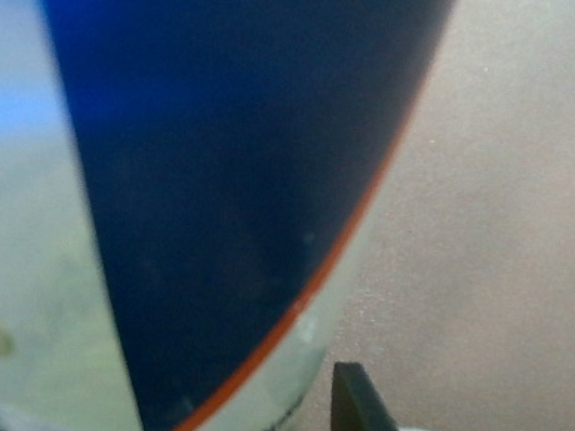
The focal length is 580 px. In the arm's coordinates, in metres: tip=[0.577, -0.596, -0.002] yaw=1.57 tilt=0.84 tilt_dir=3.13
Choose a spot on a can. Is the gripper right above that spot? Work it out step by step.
Can: pixel (217, 120)
Going straight down, the gripper lands at: (171, 401)
Error right in the image ≈ 0.012 m
Error up in the image ≈ -0.005 m, ignoring height (the point only appears above the landing spot because of the viewpoint)
Image right, in the arm's axes = (cos(yaw), sin(yaw)) = (cos(1.57), sin(1.57)) = (0.001, 1.000)
Image up, in the arm's axes = (-sin(yaw), cos(yaw)) = (-1.000, 0.001)
Move = error right × image right + error up × image up = 0.012 × (0.001, 1.000) + (-0.005) × (-1.000, 0.001) = (0.005, 0.012) m
Goal = tip + move = (0.577, -0.596) + (0.005, 0.012) = (0.582, -0.584) m
Length of the move = √(0.005² + 0.012²) = 0.013 m
Lined up (within 0.02 m)? 0.013 < 0.02, so yes
